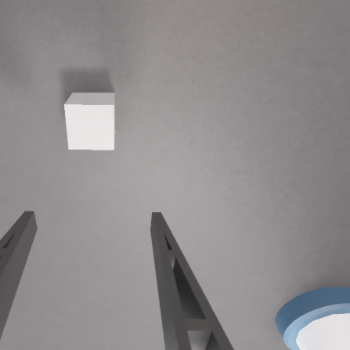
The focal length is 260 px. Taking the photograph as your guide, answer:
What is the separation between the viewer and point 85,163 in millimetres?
181

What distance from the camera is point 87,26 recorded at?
13.9 cm

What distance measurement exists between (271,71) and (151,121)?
76 mm

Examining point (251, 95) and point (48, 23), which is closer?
point (48, 23)

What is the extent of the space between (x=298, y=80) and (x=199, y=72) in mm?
61

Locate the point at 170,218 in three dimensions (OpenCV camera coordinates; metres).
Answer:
(-0.005, 0.036, 0.220)

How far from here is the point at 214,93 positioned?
0.567 ft

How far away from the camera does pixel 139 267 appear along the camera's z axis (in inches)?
9.63

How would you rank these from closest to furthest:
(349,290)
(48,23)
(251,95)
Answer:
(48,23) < (251,95) < (349,290)

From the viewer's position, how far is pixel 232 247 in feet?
0.81

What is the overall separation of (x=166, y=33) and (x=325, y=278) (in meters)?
0.26

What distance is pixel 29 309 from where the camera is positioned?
0.26 meters

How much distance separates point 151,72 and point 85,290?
21.3 centimetres

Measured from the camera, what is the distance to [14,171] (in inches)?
6.86

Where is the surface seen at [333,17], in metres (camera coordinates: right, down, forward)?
(0.083, -0.085, 0.164)

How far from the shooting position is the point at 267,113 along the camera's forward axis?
0.19 m

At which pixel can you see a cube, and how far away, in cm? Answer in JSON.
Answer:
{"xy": [91, 121], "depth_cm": 14.0}
